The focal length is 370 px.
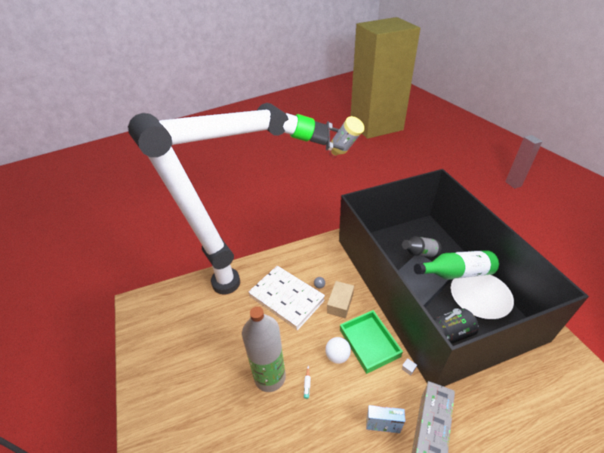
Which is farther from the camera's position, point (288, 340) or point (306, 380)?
point (288, 340)

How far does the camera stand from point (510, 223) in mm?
2427

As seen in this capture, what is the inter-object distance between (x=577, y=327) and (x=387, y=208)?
1320mm

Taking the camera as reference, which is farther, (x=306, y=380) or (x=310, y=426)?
(x=306, y=380)

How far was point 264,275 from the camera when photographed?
50.60 inches

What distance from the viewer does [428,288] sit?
117.4 cm

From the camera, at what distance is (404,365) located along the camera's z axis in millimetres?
1009

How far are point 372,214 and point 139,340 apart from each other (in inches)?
34.40

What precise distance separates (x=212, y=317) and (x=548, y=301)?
980 millimetres

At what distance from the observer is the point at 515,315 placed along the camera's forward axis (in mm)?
1132

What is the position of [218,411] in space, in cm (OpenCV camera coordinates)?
(-21.6, 47.8, 96.1)

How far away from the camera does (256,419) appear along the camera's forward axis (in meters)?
0.94

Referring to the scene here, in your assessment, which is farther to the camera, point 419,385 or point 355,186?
point 355,186

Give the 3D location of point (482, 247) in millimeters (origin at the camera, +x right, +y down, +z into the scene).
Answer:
(599, 69, 1232)

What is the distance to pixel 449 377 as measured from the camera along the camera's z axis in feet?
3.11

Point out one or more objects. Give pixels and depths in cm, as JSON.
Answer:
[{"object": "bottle", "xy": [422, 247], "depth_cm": 121.4}, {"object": "block", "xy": [408, 367], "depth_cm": 100.4}, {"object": "jar", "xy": [458, 325], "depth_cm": 102.7}]

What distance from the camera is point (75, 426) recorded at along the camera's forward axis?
1.61 m

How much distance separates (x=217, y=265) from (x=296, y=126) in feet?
1.59
